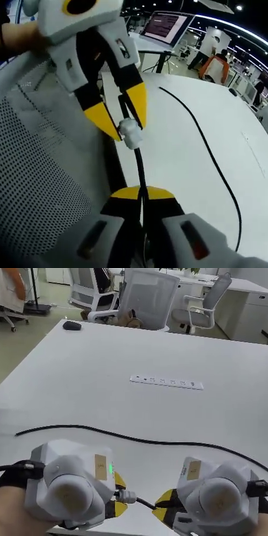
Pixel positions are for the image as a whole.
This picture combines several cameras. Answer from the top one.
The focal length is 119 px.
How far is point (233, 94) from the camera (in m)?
0.801
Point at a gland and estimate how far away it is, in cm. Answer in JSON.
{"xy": [129, 133], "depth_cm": 11.8}
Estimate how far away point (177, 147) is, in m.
0.301
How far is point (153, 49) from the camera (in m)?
0.403
